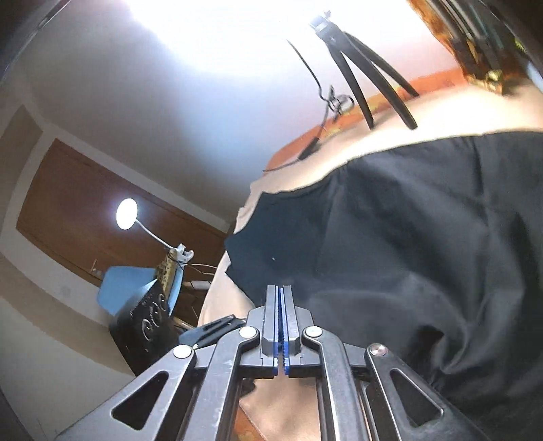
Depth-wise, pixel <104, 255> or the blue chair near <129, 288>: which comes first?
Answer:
The blue chair near <129, 288>.
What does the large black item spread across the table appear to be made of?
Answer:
Fabric
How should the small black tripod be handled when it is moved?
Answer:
Grasp it gently and keep it upright
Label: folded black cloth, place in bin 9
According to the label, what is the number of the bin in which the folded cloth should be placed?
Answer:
Bin 9
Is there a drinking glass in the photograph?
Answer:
No, none is visible
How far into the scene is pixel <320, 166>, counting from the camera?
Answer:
0.377 meters.
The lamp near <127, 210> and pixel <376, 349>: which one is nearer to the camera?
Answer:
Pixel <376, 349>.
